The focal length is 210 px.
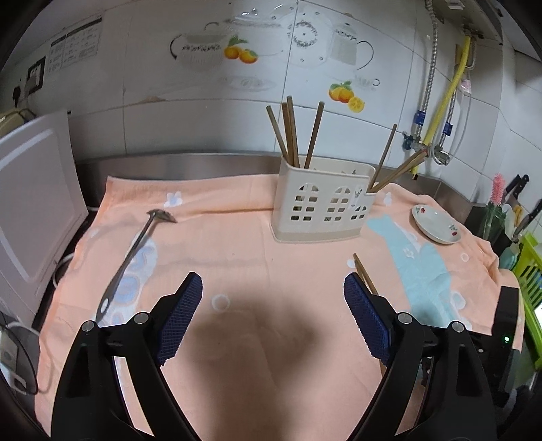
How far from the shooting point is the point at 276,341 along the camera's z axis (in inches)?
8.74

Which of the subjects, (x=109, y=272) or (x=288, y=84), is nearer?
(x=109, y=272)

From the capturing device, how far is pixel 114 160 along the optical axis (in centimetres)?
33.2

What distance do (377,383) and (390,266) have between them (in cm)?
23.9

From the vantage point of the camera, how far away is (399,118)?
0.44m

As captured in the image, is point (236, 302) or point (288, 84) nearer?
point (236, 302)

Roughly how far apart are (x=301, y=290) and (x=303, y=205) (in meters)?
0.14

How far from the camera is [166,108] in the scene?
0.33 meters

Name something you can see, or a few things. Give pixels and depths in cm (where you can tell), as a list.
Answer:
- white appliance (34, 210)
- yellow hose (444, 102)
- cream utensil caddy (322, 210): 35.1 cm
- peach towel (237, 244): 35.1 cm
- green rack (528, 271)
- small white dish (437, 229): 48.7 cm

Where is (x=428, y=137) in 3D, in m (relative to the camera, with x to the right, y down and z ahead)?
(0.471, -0.247, 0.469)

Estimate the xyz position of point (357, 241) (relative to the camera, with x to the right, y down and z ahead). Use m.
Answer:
(0.176, 0.046, 0.411)

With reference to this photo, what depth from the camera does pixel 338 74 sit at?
355 millimetres

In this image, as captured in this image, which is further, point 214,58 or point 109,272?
point 214,58

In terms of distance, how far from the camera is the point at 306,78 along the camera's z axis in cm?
35.2

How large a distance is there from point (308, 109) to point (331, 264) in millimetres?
316

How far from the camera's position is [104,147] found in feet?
1.08

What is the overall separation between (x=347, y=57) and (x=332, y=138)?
0.663ft

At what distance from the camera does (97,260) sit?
9.48 inches
